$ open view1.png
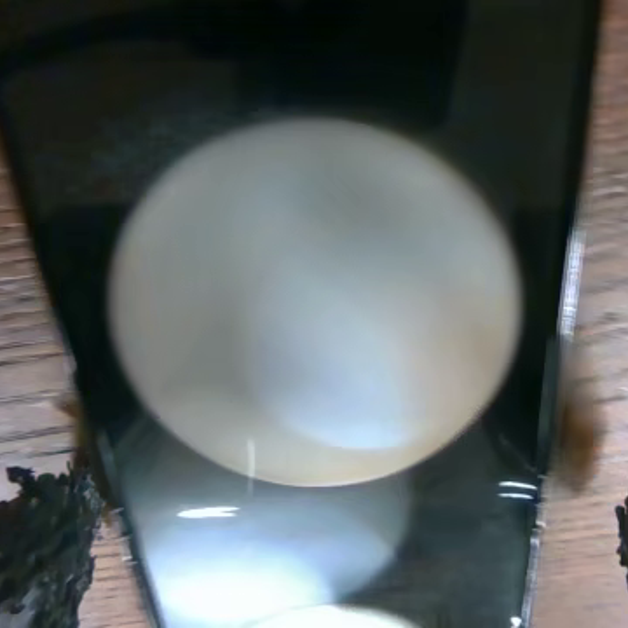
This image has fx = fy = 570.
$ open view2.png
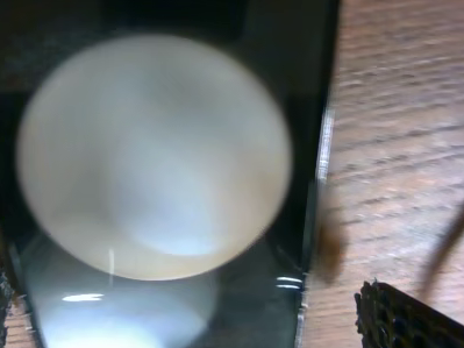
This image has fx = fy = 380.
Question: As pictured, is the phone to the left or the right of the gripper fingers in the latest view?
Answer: left

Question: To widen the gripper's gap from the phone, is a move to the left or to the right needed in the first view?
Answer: right

